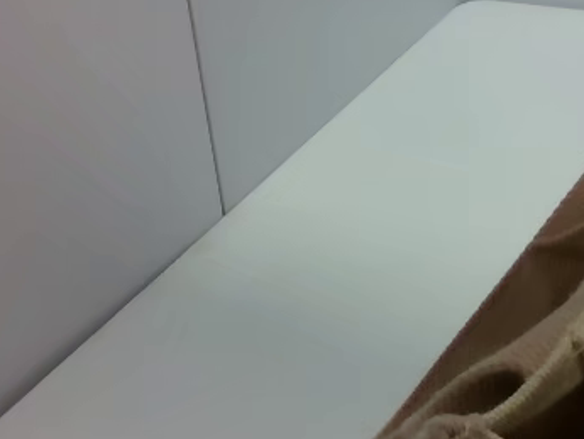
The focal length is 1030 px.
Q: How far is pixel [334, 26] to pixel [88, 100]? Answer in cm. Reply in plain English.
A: The distance of pixel [334, 26] from pixel [88, 100] is about 25.5 centimetres.
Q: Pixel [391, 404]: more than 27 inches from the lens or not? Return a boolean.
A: False
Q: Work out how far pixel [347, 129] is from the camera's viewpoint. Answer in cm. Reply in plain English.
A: Relative to the camera, pixel [347, 129] sits at a depth of 73.9 centimetres.
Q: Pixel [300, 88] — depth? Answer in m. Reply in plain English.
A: Pixel [300, 88] lies at roughly 0.708 metres from the camera.
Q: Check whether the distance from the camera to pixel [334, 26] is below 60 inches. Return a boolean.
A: True
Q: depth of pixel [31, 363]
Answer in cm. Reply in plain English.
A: Looking through the camera, pixel [31, 363] is about 53.6 centimetres away.
